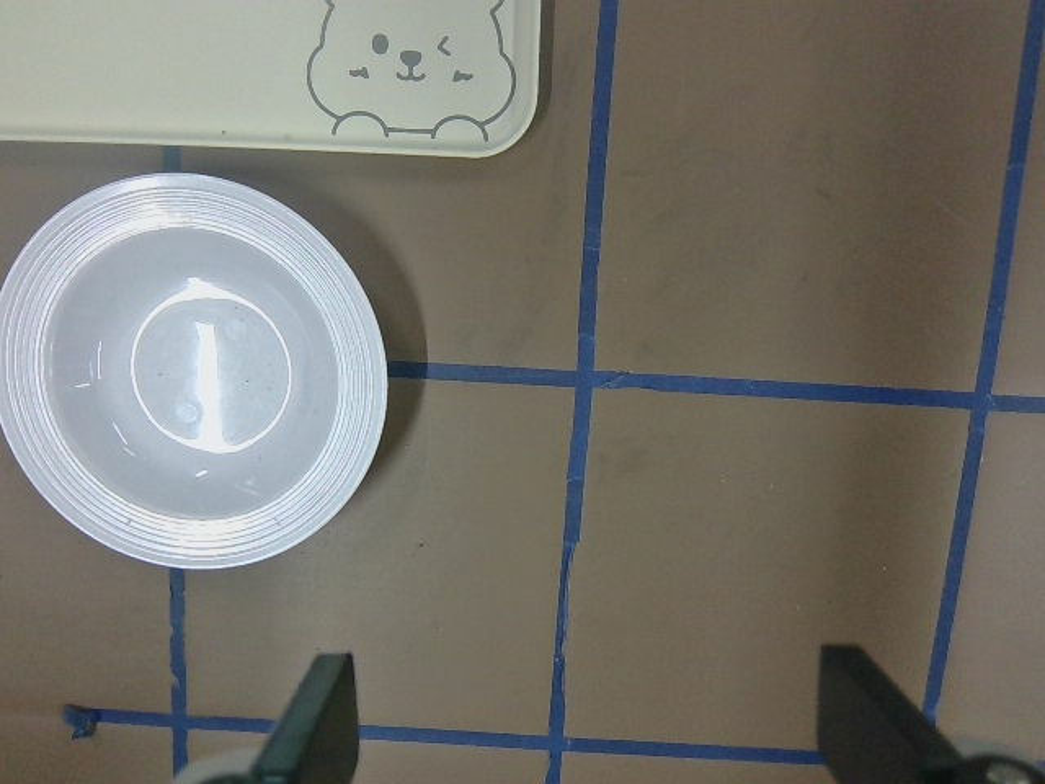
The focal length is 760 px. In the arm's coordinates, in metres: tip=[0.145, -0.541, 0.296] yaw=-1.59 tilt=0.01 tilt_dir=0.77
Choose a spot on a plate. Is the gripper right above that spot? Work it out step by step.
Plate: at (193, 374)
Going straight down, the gripper lands at: (552, 438)
Offset right in the picture ≈ -0.212 m
Offset up in the picture ≈ 0.042 m
Picture right, in the arm's axes = (cos(yaw), sin(yaw)) = (cos(-1.59), sin(-1.59)) = (-0.019, -1.000)
Picture up, in the arm's axes = (-sin(yaw), cos(yaw)) = (1.000, -0.019)
Move = offset right * picture right + offset up * picture up = -0.212 * (-0.019, -1.000) + 0.042 * (1.000, -0.019) = (0.046, 0.211) m
New position = tip + move = (0.145, -0.541) + (0.046, 0.211) = (0.191, -0.330) m
Distance to move = sqrt(0.046^2 + 0.211^2) = 0.216 m
Lined up (within 0.02 m)? 0.216 >= 0.02, so no
